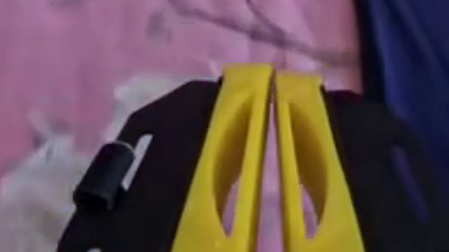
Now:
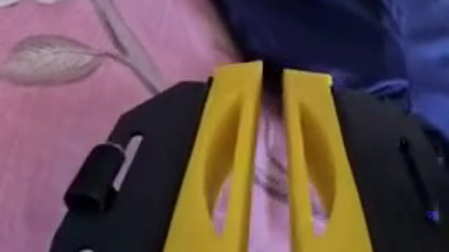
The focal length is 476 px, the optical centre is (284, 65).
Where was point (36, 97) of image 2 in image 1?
[77, 8]
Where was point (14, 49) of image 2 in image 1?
out of view
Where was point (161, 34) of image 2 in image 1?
out of view
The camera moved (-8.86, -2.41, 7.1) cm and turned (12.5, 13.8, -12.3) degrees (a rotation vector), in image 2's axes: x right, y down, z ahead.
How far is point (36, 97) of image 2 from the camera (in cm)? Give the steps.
Match in image 1: (77, 8)
Lens distortion: too large to triangulate
Estimated depth ~ 17.4 cm
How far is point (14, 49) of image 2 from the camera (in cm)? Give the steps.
Match in image 1: out of view, so can't triangulate
Estimated depth ~ 17.9 cm
